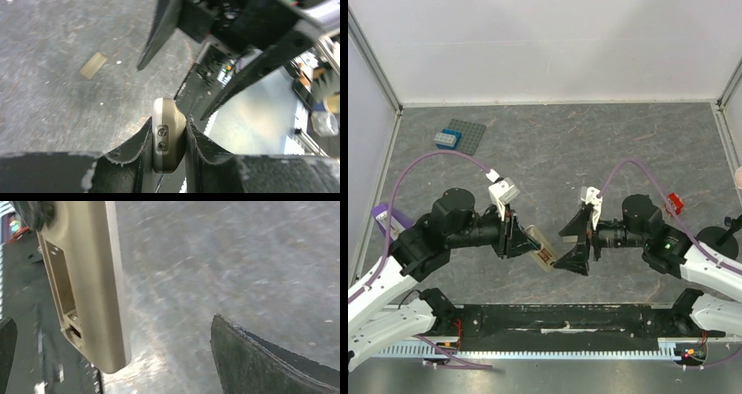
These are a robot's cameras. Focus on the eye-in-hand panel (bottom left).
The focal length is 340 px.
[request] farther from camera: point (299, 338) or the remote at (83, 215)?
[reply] Point (299, 338) lies farther out.
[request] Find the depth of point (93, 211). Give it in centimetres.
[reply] Roughly 11.7 cm from the viewpoint.
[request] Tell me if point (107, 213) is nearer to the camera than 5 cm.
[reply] No.
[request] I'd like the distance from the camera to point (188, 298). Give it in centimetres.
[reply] Maybe 35.7 cm.
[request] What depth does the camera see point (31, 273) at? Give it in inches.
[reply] Estimated at 16.0 in.
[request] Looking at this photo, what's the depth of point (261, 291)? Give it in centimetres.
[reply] Looks like 34.6 cm.
